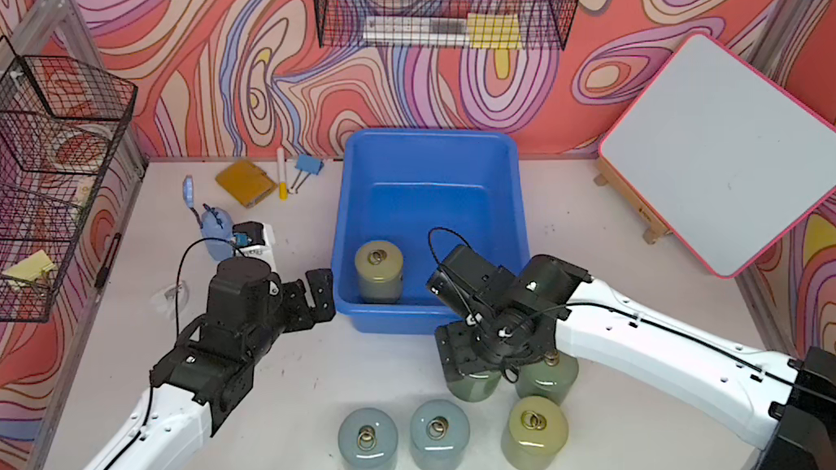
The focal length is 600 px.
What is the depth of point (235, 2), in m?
1.004
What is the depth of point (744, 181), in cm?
97.4
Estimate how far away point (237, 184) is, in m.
1.186
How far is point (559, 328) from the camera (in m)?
0.529
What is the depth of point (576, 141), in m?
1.242
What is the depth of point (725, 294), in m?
1.014
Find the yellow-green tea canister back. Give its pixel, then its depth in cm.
(536, 430), 78.6 cm
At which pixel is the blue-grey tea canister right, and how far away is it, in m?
(439, 428), 0.782 m
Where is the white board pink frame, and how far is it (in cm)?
(731, 171), 97.3 cm
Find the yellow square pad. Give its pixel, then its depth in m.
(245, 180), 1.178 m
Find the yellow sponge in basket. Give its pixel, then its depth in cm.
(35, 264), 72.8 cm
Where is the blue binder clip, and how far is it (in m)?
(310, 166), 1.207 m
